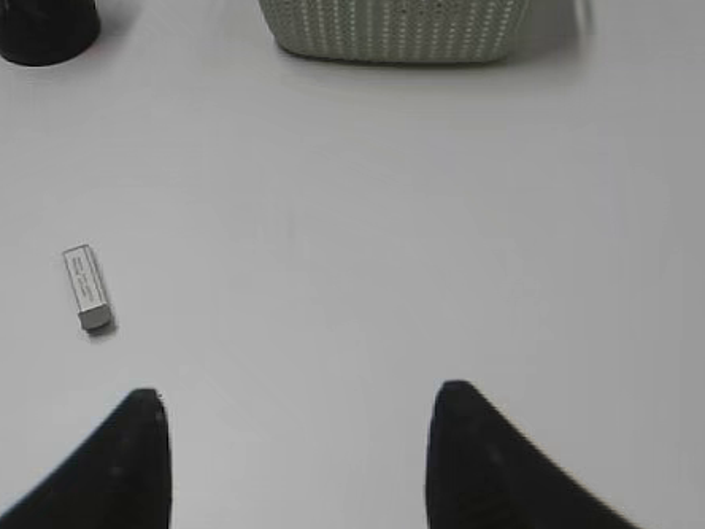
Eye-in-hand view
1. Would an arrow drawn from the gripper pointing away from the grey-capped white rectangular eraser aim to the left or right? Format: JSON
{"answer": "right"}
2. For the longest reach from an image edge to the grey-capped white rectangular eraser, should the arm enter from the right or left edge? Format: JSON
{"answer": "right"}
